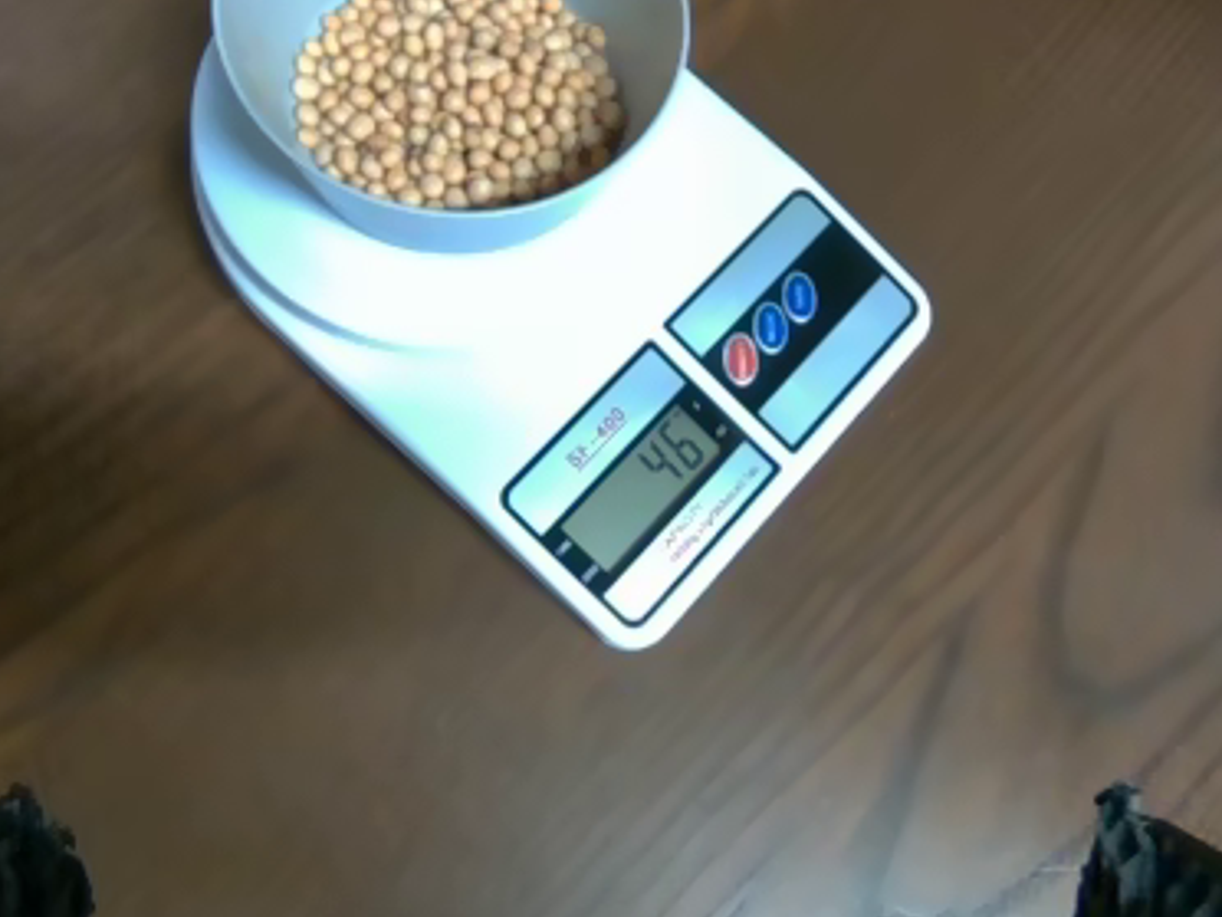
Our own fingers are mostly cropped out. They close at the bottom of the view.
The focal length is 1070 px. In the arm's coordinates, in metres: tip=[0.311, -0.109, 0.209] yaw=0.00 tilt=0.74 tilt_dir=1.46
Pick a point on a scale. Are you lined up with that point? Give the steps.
Scale: at (510, 366)
Where the gripper would land if lowered vertically: (500, 825)
Offset right in the image ≈ -0.002 m
Offset up in the image ≈ 0.129 m
Image right, in the arm's axes = (cos(yaw), sin(yaw)) = (cos(0.00), sin(0.00)) = (1.000, 0.000)
Image up, in the arm's axes = (-sin(yaw), cos(yaw)) = (0.000, 1.000)
Move = offset right × image right + offset up × image up = -0.002 × (1.000, 0.000) + 0.129 × (0.000, 1.000) = (-0.002, 0.129) m
Goal = tip + move = (0.311, -0.109) + (-0.002, 0.129) = (0.309, 0.020) m
Distance to move = √((-0.002)² + 0.129²) = 0.129 m
Lined up (within 0.02 m)? 0.129 ≥ 0.02, so no
